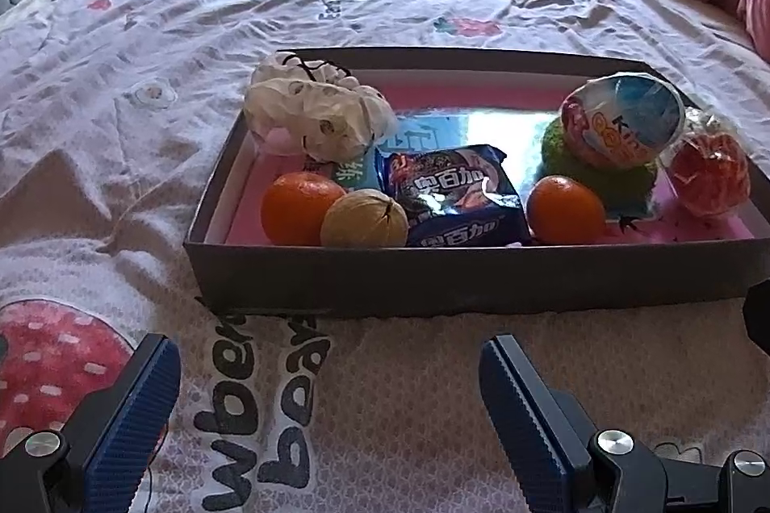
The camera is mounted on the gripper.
Would pulling the wrapped red ball to the right bring it closer to the centre of the photo? -> no
Reading the image from left to right, which do you come to first, the dark snack packet at (452, 194) or the wrapped red ball? -> the dark snack packet
